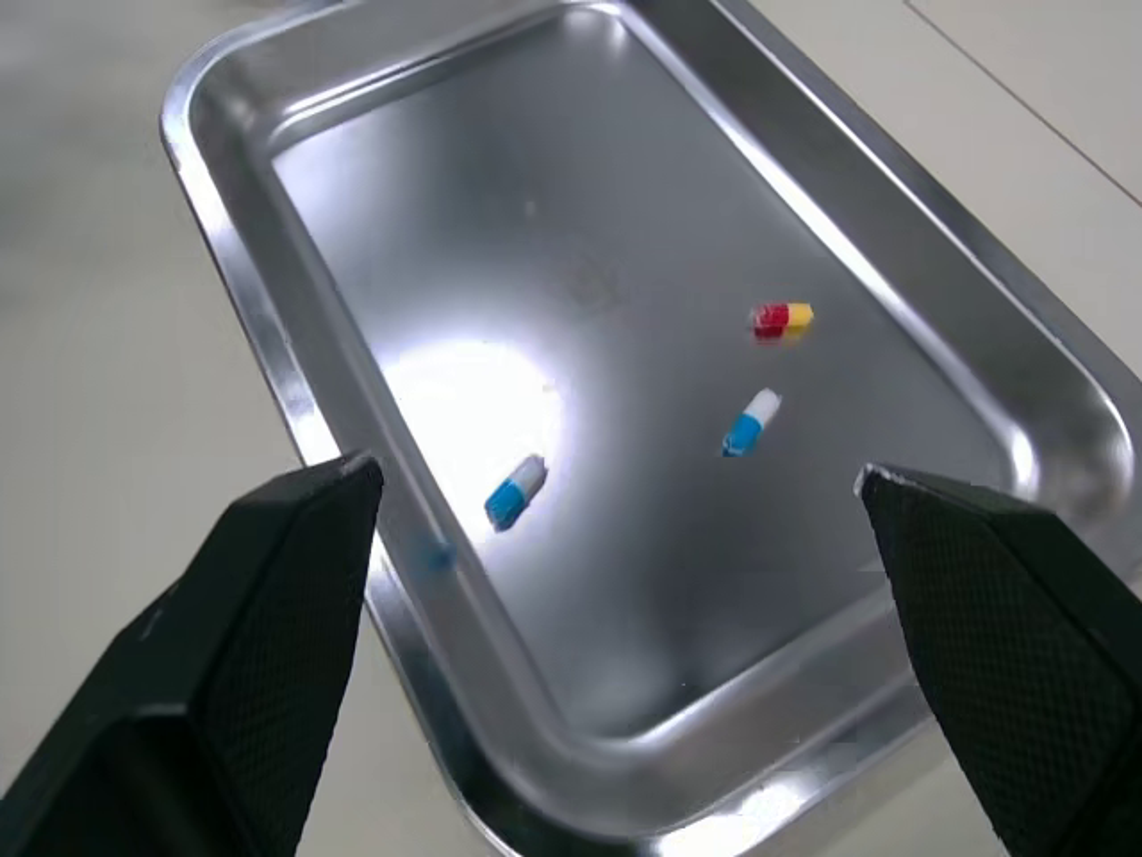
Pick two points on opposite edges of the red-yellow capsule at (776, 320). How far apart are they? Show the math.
Real size ≈ 2.1 cm
Endpoints: (751, 323), (812, 318)
Apparent size = √((812 - 751)² + (323 - 318)²) = 61 px
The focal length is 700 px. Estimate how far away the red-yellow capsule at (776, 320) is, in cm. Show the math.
Distance = focal length · real size / apparent size = 700 · 2.1 / 61 = 24.1 cm
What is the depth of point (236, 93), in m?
0.257
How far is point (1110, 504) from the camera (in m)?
0.181
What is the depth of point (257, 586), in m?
0.063
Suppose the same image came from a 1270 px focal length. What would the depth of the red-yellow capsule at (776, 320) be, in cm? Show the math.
Distance = focal length · real size / apparent size = 1270 · 2.1 / 61 = 43.7 cm
